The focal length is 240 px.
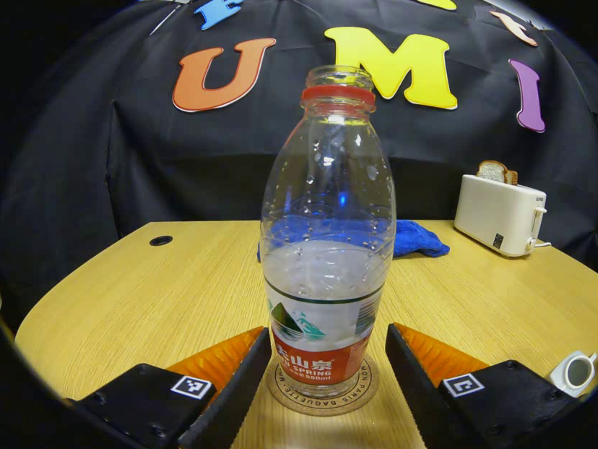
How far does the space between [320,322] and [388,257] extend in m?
0.04

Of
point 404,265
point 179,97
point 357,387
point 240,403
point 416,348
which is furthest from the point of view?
point 179,97

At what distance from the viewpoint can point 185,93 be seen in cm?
47.1

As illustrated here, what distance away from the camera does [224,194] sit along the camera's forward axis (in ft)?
1.79

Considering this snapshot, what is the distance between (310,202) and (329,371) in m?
0.10

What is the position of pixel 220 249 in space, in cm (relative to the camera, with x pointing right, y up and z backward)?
(-13.7, -4.6, -38.4)

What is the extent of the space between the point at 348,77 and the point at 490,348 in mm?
262

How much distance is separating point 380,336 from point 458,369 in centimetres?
12.4

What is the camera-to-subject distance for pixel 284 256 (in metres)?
0.09

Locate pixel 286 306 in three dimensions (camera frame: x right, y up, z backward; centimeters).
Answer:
(-0.6, -3.9, -9.3)

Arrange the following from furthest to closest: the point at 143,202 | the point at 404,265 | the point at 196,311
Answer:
the point at 143,202
the point at 404,265
the point at 196,311

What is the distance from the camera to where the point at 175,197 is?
558mm

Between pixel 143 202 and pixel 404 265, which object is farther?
pixel 143 202

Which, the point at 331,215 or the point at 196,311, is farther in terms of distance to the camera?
the point at 196,311

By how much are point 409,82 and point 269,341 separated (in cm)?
63.6

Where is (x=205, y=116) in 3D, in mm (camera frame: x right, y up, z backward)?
(-242, 304, -486)

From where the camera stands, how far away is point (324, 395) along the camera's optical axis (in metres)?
0.11

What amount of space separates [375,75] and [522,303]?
1.971ft

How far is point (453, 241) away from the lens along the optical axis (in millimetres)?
385

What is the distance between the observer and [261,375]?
0.11 meters

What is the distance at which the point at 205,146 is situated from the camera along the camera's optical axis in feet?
1.66

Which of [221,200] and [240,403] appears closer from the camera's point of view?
[240,403]

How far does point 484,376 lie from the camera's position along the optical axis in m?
0.05
